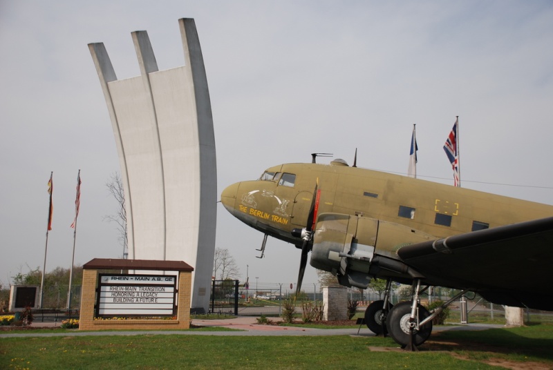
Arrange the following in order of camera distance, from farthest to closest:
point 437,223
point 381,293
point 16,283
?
point 16,283
point 381,293
point 437,223

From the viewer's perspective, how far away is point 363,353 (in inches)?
493

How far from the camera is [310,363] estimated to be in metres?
10.9

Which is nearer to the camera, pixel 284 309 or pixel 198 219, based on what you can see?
pixel 284 309

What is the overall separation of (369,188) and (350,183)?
0.61m

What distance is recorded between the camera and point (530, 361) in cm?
1201

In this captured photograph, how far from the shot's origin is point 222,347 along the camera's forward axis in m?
13.4

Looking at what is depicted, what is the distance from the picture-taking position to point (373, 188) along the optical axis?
1505cm

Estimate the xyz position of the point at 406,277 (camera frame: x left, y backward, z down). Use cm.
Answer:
(-377, -1391, 269)

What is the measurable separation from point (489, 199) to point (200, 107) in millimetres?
23236

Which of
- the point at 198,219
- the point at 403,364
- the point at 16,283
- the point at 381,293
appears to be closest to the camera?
the point at 403,364

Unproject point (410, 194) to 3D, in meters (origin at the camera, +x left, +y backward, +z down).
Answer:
(-4.15, -14.84, 0.29)

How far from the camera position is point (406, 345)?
13102 mm

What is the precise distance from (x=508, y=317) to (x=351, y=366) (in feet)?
59.0

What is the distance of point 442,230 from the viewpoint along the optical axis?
14.4m

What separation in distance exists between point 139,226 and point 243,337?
2285 centimetres

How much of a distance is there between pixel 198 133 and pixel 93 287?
16.1m

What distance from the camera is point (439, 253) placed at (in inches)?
472

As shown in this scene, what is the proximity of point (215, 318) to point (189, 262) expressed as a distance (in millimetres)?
5061

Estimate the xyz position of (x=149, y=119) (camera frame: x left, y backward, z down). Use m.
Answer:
(9.59, -36.12, -4.94)

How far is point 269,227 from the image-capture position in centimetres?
1614

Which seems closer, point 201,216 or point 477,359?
point 477,359

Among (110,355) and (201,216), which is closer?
(110,355)
